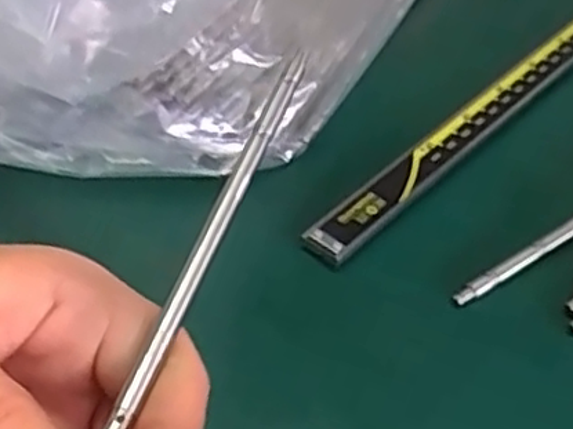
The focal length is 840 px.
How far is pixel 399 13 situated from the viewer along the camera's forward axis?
1.249 ft

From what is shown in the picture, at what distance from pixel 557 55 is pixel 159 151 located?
7.20 inches

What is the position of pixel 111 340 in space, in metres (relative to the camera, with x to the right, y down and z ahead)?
(-0.040, 0.029, 0.191)

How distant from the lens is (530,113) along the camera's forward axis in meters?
0.35

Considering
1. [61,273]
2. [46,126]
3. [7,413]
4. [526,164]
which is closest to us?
[7,413]

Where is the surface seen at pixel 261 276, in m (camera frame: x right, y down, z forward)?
(-0.009, 0.021, 0.286)

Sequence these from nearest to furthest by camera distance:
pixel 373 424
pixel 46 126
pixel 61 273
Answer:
pixel 61 273
pixel 373 424
pixel 46 126

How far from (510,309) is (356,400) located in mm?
61

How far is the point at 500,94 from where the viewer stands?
35.0 centimetres

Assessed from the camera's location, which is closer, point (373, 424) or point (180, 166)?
point (373, 424)

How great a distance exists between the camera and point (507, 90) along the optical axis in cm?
35.2

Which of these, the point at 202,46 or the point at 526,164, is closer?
the point at 202,46

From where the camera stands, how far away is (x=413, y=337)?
0.28 meters

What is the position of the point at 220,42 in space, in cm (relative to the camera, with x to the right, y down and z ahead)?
(-2.1, -5.5, 26.9)

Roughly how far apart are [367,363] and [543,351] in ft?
0.18

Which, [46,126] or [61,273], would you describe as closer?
[61,273]

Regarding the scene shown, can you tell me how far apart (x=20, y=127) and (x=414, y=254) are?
144 millimetres

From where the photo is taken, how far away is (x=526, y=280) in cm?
28.9

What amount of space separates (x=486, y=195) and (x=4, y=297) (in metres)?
0.19

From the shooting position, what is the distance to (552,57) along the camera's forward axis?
370mm

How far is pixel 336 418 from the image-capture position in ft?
0.87

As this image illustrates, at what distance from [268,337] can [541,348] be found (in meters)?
0.09

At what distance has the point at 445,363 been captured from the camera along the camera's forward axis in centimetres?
27.3
